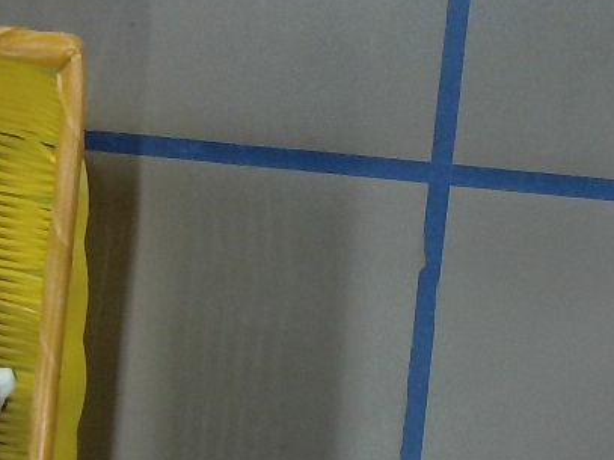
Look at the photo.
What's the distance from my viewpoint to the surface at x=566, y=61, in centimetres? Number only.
31.1

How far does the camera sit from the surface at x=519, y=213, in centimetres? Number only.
31.9

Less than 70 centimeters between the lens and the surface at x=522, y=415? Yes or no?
yes

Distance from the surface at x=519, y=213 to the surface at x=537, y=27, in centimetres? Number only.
8.7

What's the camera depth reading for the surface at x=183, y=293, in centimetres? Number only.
34.7

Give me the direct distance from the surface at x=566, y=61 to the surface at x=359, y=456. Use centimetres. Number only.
21.1

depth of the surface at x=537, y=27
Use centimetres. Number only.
31.2

